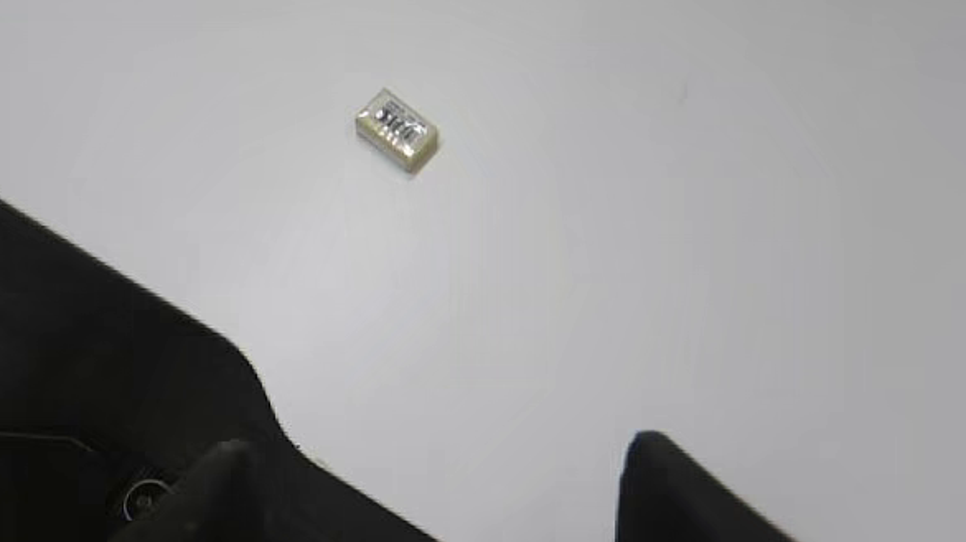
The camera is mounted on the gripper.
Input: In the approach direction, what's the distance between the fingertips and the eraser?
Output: About 257 mm along the axis.
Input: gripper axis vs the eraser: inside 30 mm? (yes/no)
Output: Yes.
